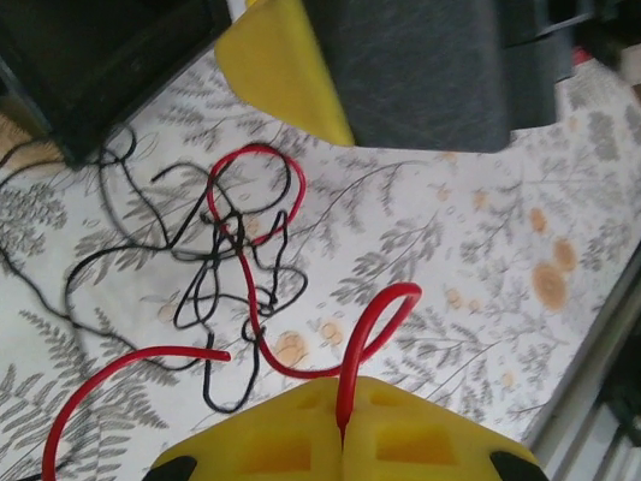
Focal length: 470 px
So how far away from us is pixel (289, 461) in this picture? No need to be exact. Around 7 cm.
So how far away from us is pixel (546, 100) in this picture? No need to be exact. Around 10 cm.
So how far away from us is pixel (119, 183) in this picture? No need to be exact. Around 23 cm.
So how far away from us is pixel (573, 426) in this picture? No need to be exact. Around 33 cm.
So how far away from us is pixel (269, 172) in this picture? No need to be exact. Around 27 cm.
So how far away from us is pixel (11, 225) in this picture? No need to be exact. Around 20 cm.
